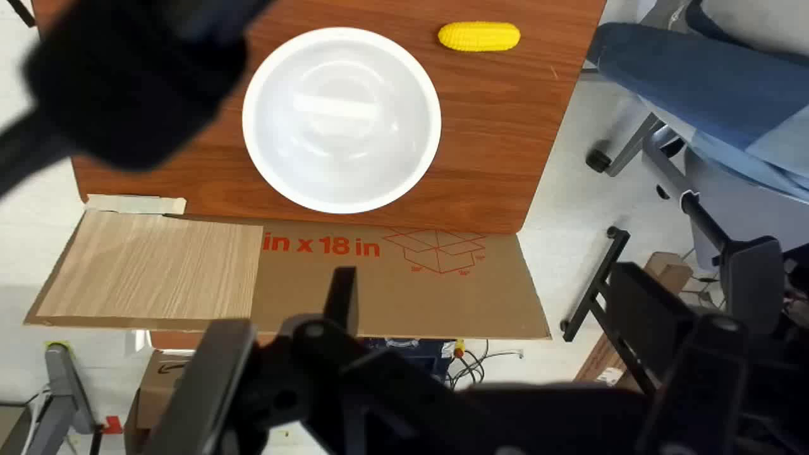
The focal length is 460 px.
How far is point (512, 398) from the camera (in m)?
0.092
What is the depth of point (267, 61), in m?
0.452
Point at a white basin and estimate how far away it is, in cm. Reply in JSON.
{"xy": [341, 127], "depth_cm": 55.5}
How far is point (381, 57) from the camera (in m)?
0.479
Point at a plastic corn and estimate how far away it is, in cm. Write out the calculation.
Pixel: (480, 36)
Edge pixels: (437, 36), (521, 36)
Size in the image = 521 - 437 = 84 px
Real size ≈ 9.2 cm
Distance from the camera = focal length · real size / size in the image = 460 · 9.2 / 84 = 50.4 cm
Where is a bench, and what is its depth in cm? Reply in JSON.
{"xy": [493, 139], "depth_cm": 59.4}
